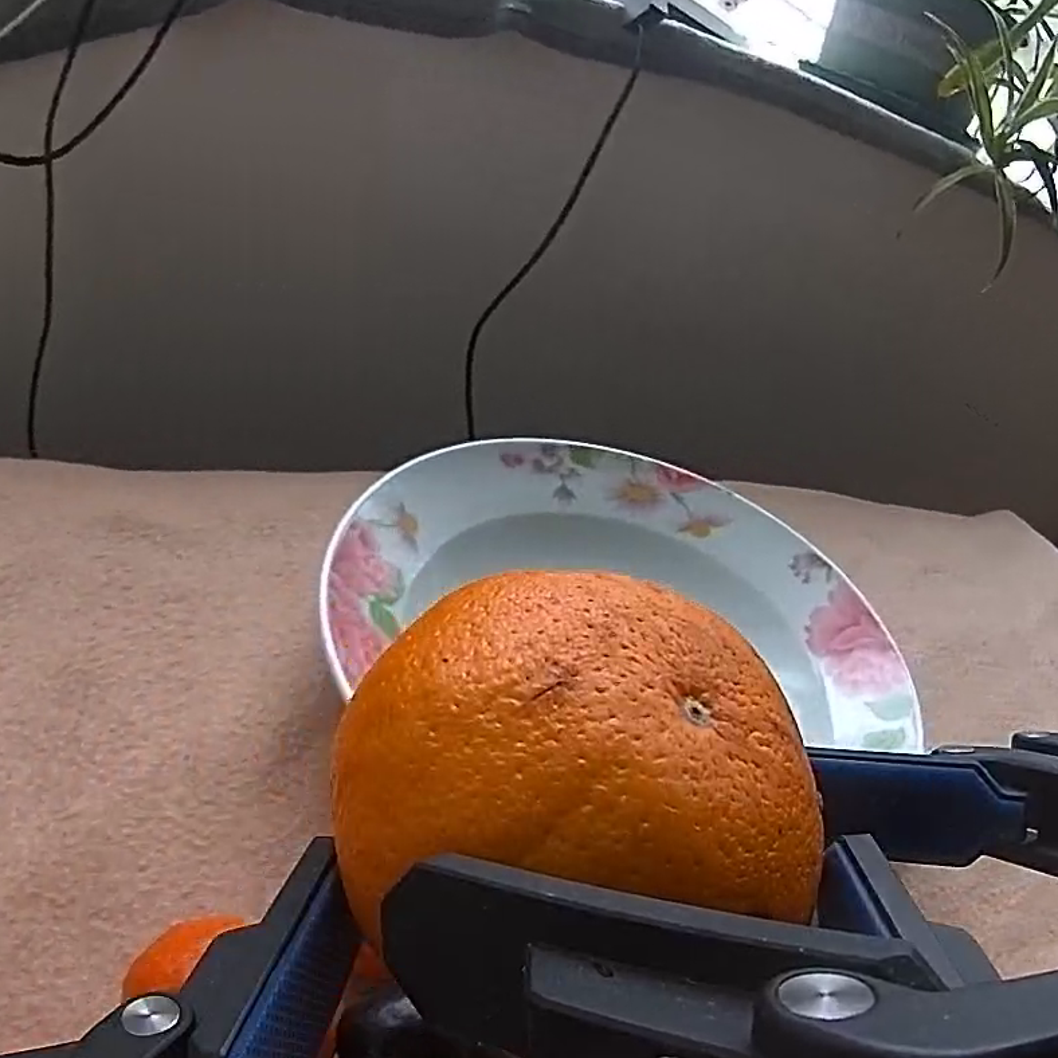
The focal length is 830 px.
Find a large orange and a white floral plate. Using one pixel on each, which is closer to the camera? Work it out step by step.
Large orange: at (576, 725), depth: about 8.8 cm
White floral plate: at (463, 513), depth: about 25.4 cm
Compare the depths: 8.8 < 25.4
Closer: large orange
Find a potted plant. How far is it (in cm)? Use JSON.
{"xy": [1008, 46], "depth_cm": 32.4}
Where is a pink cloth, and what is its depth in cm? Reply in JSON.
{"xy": [23, 713], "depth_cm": 17.5}
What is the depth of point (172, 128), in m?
0.279
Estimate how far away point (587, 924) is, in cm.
6.5
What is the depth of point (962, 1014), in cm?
4.5
